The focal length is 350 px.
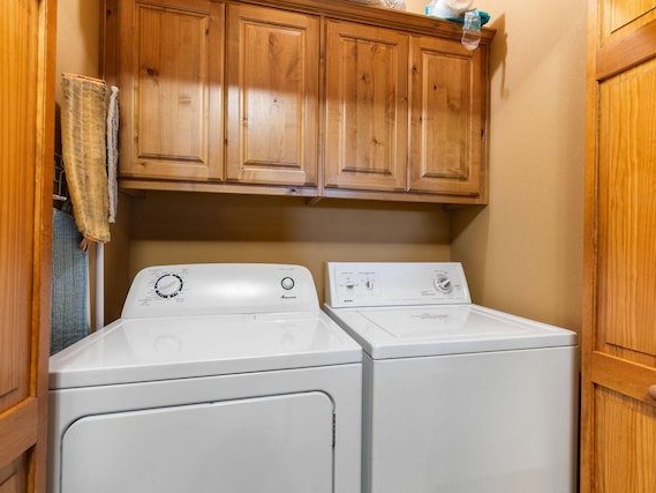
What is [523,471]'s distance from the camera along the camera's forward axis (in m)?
1.07

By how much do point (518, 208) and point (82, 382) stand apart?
160cm

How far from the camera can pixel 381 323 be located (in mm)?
1248

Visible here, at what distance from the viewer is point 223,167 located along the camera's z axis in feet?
4.55

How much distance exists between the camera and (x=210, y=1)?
4.40ft

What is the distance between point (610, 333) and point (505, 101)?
3.53ft

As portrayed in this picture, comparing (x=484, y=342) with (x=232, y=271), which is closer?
(x=484, y=342)

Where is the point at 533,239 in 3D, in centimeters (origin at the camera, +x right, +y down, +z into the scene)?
(84, -3, 140)

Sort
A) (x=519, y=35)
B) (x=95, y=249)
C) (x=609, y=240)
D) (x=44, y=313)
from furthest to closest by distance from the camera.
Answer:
(x=519, y=35) > (x=95, y=249) > (x=609, y=240) > (x=44, y=313)

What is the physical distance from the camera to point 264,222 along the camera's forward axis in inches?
68.7

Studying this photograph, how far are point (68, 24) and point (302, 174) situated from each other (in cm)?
86

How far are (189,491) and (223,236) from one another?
108 cm

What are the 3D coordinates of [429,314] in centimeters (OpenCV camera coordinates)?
(42, 28, 144)

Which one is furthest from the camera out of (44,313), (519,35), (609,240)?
(519,35)

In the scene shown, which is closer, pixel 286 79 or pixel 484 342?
pixel 484 342

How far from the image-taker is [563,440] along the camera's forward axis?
43.4 inches

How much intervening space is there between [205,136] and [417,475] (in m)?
1.35

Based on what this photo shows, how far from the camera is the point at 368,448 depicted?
38.4 inches

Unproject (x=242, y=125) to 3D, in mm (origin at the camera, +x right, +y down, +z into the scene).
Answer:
(-336, -479, 1389)

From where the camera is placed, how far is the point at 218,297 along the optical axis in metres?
1.43

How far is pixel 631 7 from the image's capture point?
89 centimetres

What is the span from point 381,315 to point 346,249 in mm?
523

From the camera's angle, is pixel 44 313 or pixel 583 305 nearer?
pixel 44 313
